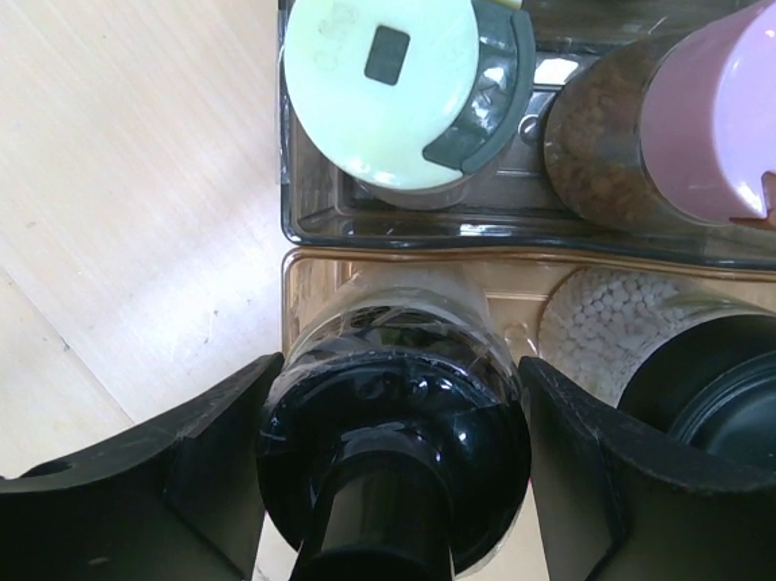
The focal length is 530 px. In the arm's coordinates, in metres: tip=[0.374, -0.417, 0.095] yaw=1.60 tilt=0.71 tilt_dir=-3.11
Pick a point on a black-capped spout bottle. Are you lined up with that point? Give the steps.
Black-capped spout bottle: at (389, 383)
Going straight down, the gripper lands at: (402, 365)
Error right in the picture ~ -0.001 m
Error up in the picture ~ 0.008 m, after correcting for the viewing angle (in raw pixels, the point is below the landing spot)
Picture right, in the arm's axes = (cos(yaw), sin(yaw)) = (cos(1.60), sin(1.60)) = (-0.029, 1.000)
Picture up, in the arm's axes = (-sin(yaw), cos(yaw)) = (-1.000, -0.029)
Move = error right * picture right + error up * picture up = -0.001 * (-0.029, 1.000) + 0.008 * (-1.000, -0.029) = (-0.008, -0.001) m
Goal = tip + move = (0.374, -0.417) + (-0.008, -0.001) = (0.366, -0.418) m
Distance to move = sqrt((-0.008)**2 + (-0.001)**2) = 0.008 m
Lined up (within 0.02 m)? 0.008 < 0.02, so yes
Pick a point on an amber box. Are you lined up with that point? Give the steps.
Amber box: at (313, 278)
Going straight down, the gripper lands at: (402, 365)
Error right in the picture ~ -0.026 m
Error up in the picture ~ 0.024 m
Picture right, in the arm's axes = (cos(yaw), sin(yaw)) = (cos(1.60), sin(1.60)) = (-0.029, 1.000)
Picture up, in the arm's axes = (-sin(yaw), cos(yaw)) = (-1.000, -0.029)
Move = error right * picture right + error up * picture up = -0.026 * (-0.029, 1.000) + 0.024 * (-1.000, -0.029) = (-0.023, -0.027) m
Goal = tip + move = (0.374, -0.417) + (-0.023, -0.027) = (0.351, -0.444) m
Distance to move = sqrt((-0.023)**2 + (-0.027)**2) = 0.035 m
Lined up (within 0.02 m)? 0.035 >= 0.02, so no
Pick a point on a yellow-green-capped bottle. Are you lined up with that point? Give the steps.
Yellow-green-capped bottle: at (394, 72)
Going straight down, the gripper lands at: (402, 365)
Error right in the picture ~ 0.002 m
Error up in the picture ~ 0.068 m
Picture right, in the arm's axes = (cos(yaw), sin(yaw)) = (cos(1.60), sin(1.60)) = (-0.029, 1.000)
Picture up, in the arm's axes = (-sin(yaw), cos(yaw)) = (-1.000, -0.029)
Move = error right * picture right + error up * picture up = 0.002 * (-0.029, 1.000) + 0.068 * (-1.000, -0.029) = (-0.068, 0.000) m
Goal = tip + move = (0.374, -0.417) + (-0.068, 0.000) = (0.306, -0.417) m
Distance to move = sqrt((-0.068)**2 + 0.000**2) = 0.068 m
Lined up (within 0.02 m)? 0.068 >= 0.02, so no
